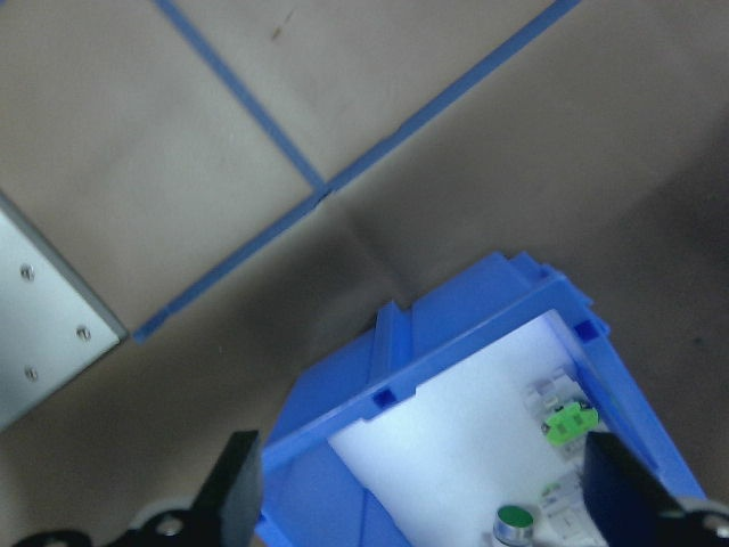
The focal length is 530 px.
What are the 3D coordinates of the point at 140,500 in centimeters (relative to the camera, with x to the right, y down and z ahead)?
(-19.3, 19.2, 44.5)

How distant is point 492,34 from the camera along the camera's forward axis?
337mm

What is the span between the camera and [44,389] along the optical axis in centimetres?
42.0

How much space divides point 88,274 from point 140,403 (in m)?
0.11

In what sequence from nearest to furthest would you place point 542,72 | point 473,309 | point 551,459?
point 473,309, point 542,72, point 551,459

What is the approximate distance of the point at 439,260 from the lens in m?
0.38

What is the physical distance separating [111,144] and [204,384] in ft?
0.62

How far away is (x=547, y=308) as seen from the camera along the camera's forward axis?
239 mm

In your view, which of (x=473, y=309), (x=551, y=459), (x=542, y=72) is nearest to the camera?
(x=473, y=309)

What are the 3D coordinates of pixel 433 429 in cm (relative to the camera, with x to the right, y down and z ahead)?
(4.9, 11.9, 40.5)

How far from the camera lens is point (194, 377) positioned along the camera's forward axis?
0.41m

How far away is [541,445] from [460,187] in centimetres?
20.5

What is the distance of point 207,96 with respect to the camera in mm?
358

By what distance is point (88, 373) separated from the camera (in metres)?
0.42

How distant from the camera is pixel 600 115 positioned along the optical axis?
34.5 cm

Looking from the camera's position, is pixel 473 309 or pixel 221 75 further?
pixel 221 75

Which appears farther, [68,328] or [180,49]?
[68,328]

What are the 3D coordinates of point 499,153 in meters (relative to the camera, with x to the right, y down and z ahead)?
(0.088, -0.081, 0.355)

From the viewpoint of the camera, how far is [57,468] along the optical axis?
17.41 inches

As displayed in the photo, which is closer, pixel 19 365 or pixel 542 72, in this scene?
pixel 542 72

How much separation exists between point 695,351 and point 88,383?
46.2 centimetres

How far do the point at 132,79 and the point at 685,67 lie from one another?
0.36 metres

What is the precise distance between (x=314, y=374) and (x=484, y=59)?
24.2 centimetres
